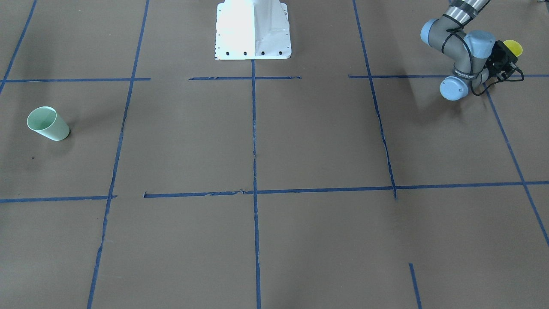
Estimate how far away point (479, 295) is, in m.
0.75
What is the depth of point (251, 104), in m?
0.95
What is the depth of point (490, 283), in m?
0.76
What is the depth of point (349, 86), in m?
1.00
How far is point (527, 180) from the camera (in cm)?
88.5
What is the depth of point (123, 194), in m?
0.81
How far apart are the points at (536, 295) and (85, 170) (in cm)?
125.0
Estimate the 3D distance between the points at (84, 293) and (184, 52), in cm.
77.0
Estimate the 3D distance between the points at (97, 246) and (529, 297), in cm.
110.7
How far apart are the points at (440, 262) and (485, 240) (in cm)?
15.2
